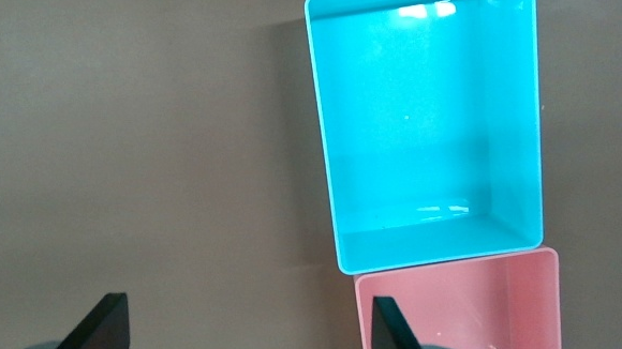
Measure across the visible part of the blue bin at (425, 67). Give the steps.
Real span ≈ 25.3 cm
Edge pixels: (322, 132), (539, 104)
Apparent span = √((539 − 322)² + (132 − 104)²) = 219 px
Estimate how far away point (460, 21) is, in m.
0.534
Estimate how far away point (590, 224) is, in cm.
57.7
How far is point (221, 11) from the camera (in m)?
0.532
